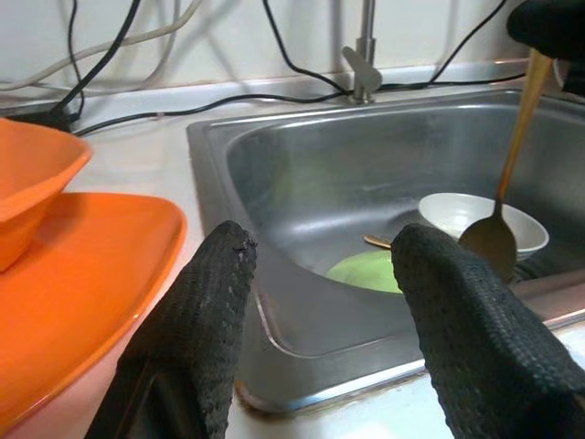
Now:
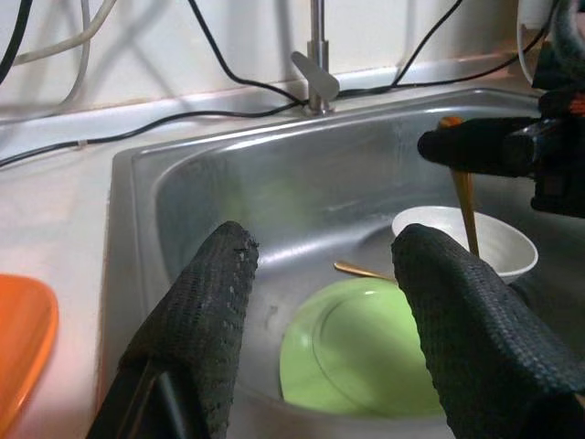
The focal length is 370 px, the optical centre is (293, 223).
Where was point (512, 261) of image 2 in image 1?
[524, 241]
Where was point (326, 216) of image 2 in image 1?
[360, 194]
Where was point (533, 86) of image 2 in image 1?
[563, 90]
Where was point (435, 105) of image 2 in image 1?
[467, 102]
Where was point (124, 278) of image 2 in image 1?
[213, 209]
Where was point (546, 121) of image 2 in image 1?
moved
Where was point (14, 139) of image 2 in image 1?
[105, 108]
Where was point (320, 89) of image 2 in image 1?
[364, 81]
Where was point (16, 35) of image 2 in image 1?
[127, 22]
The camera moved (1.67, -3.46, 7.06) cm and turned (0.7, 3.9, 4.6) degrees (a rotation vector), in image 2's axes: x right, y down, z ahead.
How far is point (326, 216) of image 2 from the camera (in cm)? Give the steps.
In image 1: (360, 194)
Lens distortion: small
Corrected for the turn = (360, 194) rotated by (-0.7, -3.9, -4.6) degrees = (332, 195)
Disparity in y = 195 - 216 = -21 px
Pixels from centre = 195 - 223 = -28 px
Depth = (focal length · move down - pixels from centre · move ahead) / disparity = (370 · (-3.46) - (-28) · 7.06) / (-21) = (-1280.2 - (-197.68)) / (-21) = -1082.52 / (-21) = 51.5 cm
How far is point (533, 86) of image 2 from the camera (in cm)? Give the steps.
In image 1: (563, 90)
Lens distortion: small
Corrected for the turn = (563, 90) rotated by (-0.7, -3.9, -4.6) degrees = (515, 82)
Disparity in x = 515 - 533 = -18 px
Pixels from centre = 515 - 293 = 222 px
Depth = (focal length · move right - pixels from centre · move ahead) / disparity = (370 · 1.67 - 222 · 7.06) / (-18) = (617.9 - 1567.32) / (-18) = -949.42 / (-18) = 52.7 cm
